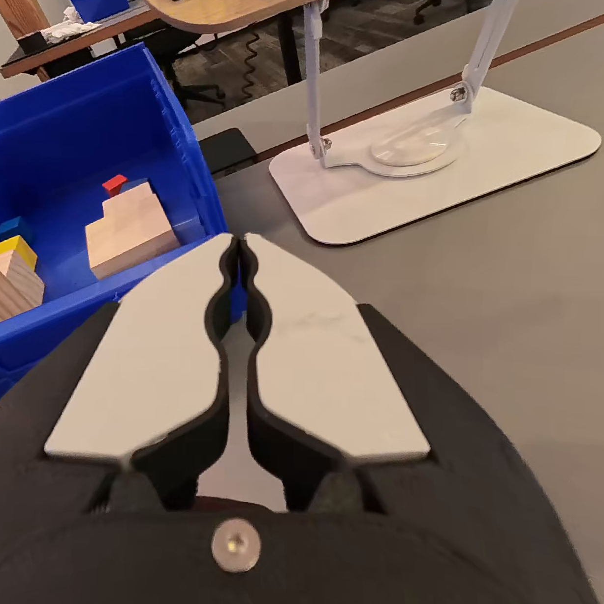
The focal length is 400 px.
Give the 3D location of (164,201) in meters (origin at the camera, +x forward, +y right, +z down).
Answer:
(0.337, -0.127, -0.093)

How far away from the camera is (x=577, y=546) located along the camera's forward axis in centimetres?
16.9

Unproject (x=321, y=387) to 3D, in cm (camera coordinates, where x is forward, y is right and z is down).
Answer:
(7.7, 0.3, 1.5)

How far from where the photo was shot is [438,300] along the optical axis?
251 millimetres

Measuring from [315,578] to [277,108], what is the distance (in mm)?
528

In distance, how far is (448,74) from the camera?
1.481 ft

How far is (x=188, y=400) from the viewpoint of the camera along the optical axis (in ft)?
0.232

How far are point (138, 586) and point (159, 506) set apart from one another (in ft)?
0.035

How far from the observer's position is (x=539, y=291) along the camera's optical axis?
0.804 ft

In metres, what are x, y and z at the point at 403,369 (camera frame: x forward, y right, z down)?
(0.083, 0.019, 0.013)

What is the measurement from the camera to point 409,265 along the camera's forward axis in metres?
0.274

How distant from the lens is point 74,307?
18.9 cm

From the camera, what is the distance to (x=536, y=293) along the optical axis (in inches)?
9.63

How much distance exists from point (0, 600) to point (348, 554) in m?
0.040

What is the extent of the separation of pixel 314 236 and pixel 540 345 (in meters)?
0.154

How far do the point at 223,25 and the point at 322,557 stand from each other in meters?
0.250

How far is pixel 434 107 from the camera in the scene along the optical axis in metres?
0.402
